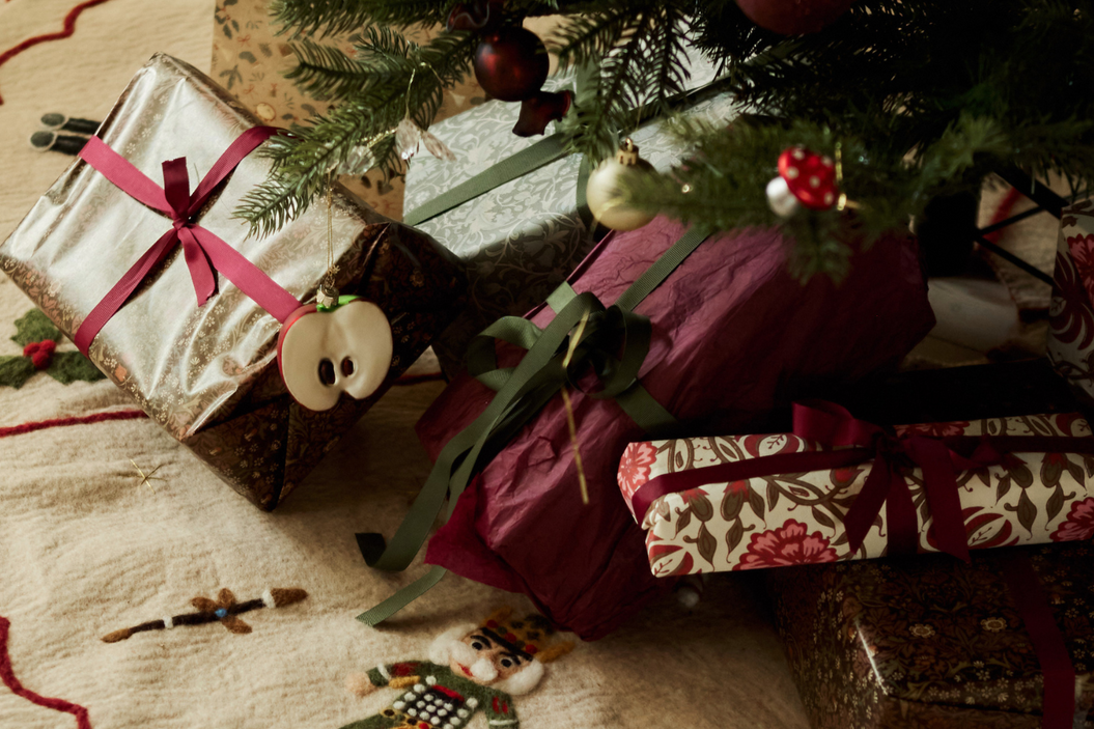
length (the green ribbon bow near [527, 397]): 1 foot
the burgundy tissue wrapped gift distance from lens: 5 feet
the gold patterned gift box near [228, 329] observed depth: 5 feet
